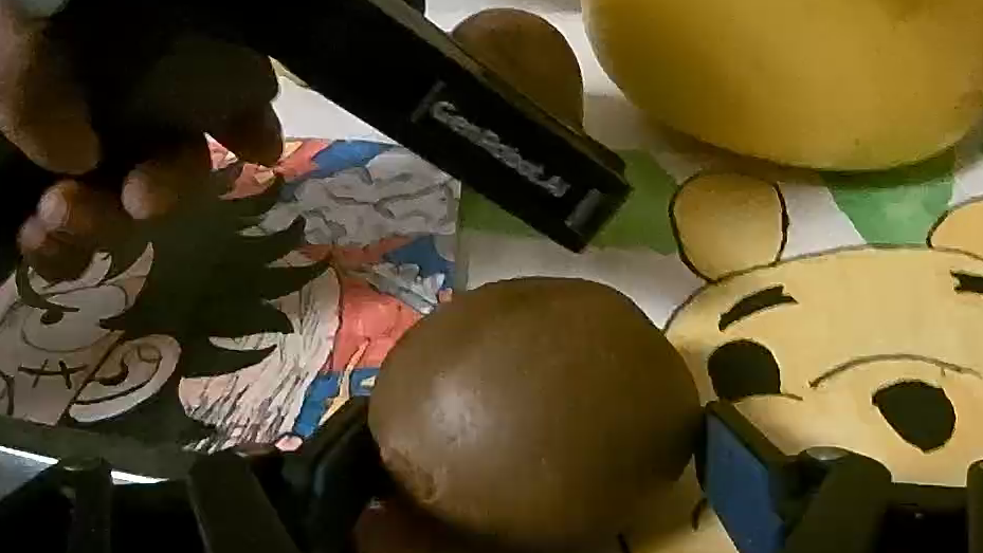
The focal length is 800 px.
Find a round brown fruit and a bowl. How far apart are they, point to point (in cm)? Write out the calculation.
Round brown fruit: at (533, 408), depth ≈ 11.6 cm
Bowl: at (804, 41), depth ≈ 22.3 cm
Gap in the image plane ≈ 11.5 cm
Depth gap = 22.3 - 11.6 = 10.7 cm
Distance = √(gap in the image plane² + depth gap²) = √(11.5² + 10.7²) = 15.7 cm
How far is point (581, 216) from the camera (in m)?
0.173
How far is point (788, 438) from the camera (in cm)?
18.0
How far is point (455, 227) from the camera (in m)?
0.244
